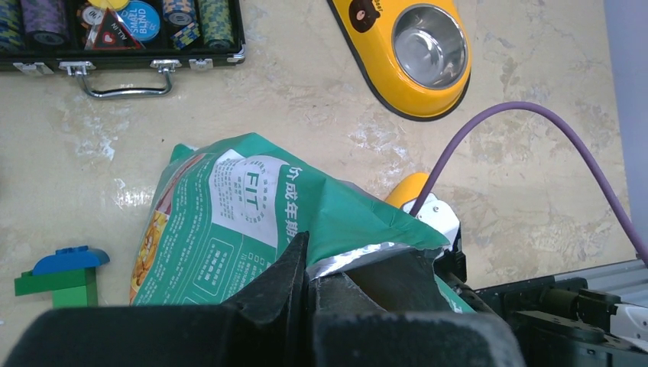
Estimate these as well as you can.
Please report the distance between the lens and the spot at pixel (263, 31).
roughly 48 cm
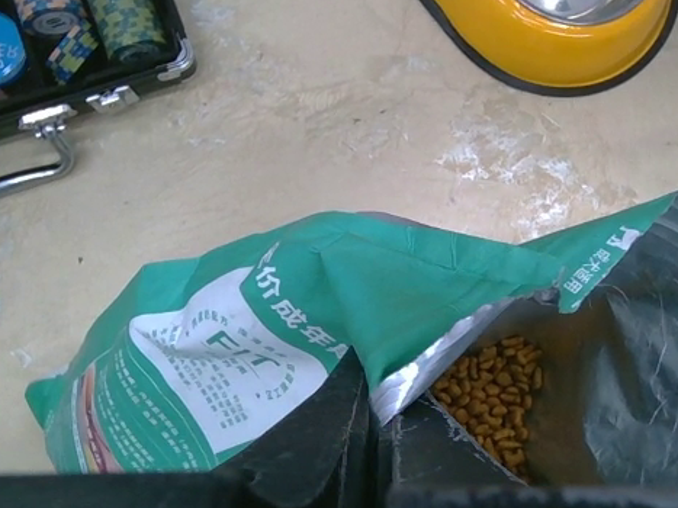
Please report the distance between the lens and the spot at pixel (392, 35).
roughly 47 cm
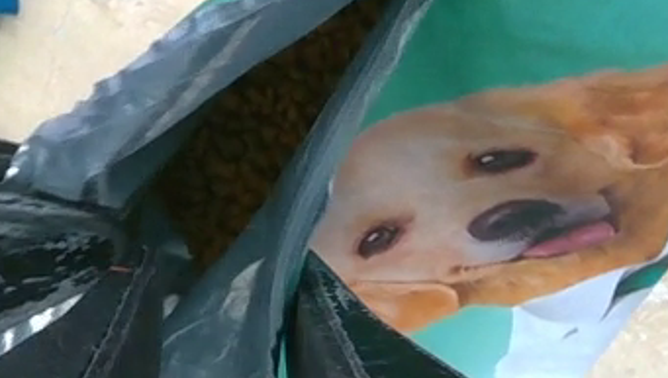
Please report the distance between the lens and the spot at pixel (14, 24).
roughly 54 cm
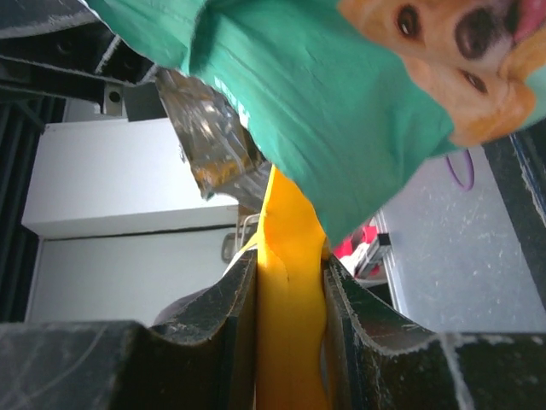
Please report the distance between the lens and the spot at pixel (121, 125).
roughly 300 cm
